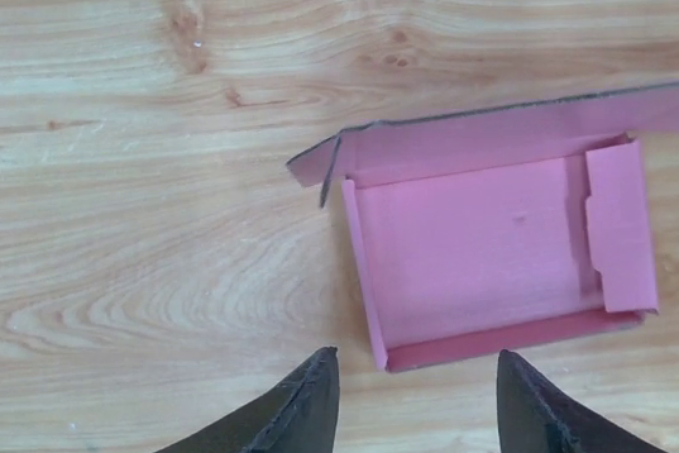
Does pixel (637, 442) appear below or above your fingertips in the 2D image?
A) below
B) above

A

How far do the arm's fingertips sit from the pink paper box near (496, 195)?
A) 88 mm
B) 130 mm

B

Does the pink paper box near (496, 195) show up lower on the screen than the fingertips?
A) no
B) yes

A

